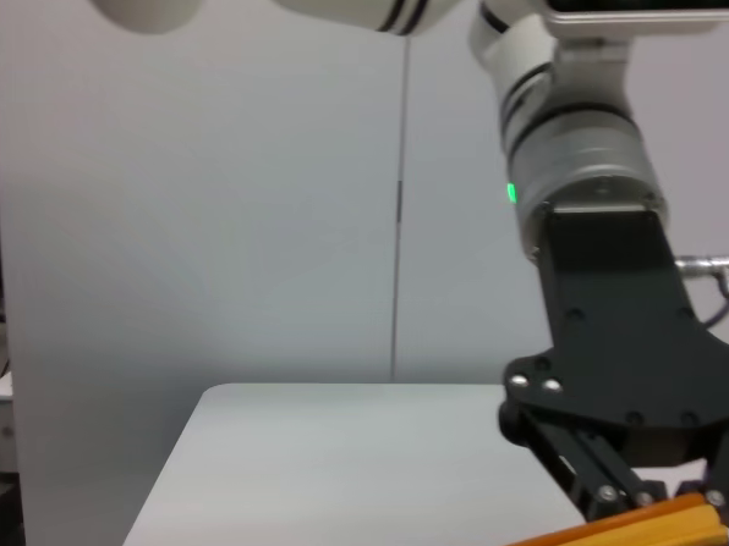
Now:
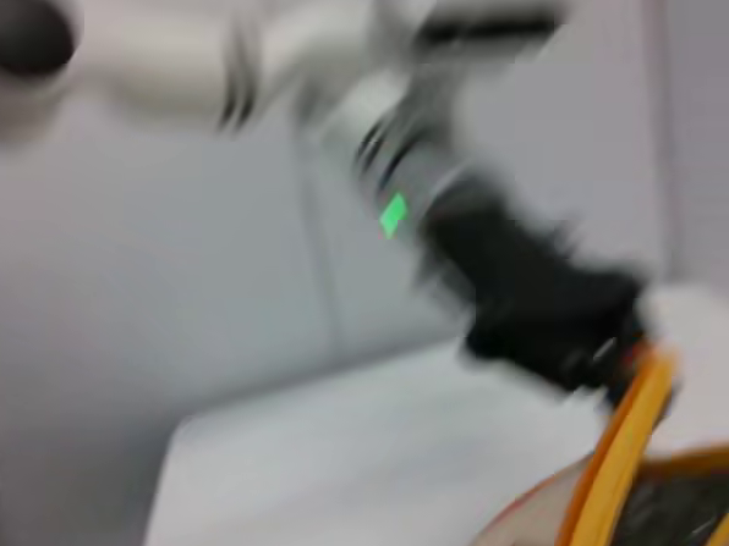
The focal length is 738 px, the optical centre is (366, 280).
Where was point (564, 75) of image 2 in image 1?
[699, 140]
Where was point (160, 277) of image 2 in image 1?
[218, 245]
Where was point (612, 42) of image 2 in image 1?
out of view
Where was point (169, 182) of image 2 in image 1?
[252, 150]
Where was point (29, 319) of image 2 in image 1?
[78, 253]
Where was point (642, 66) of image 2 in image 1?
out of view
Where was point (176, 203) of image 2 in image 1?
[254, 173]
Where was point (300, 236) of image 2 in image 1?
[371, 239]
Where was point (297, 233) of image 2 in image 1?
[369, 236]
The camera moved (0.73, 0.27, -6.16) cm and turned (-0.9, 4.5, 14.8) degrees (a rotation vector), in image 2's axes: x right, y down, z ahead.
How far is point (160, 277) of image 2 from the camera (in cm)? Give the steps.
In image 1: (218, 245)
Lens distortion: small
With the camera's turn undone = (218, 245) rotated by (0.9, -4.5, -14.8) degrees = (152, 280)
Shift in x = 152 − 160 = -8 px, too small to triangulate
Depth by eye ≈ 85.3 cm
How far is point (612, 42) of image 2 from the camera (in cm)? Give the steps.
In image 1: out of view, so can't triangulate
Depth by eye ≈ 87.3 cm
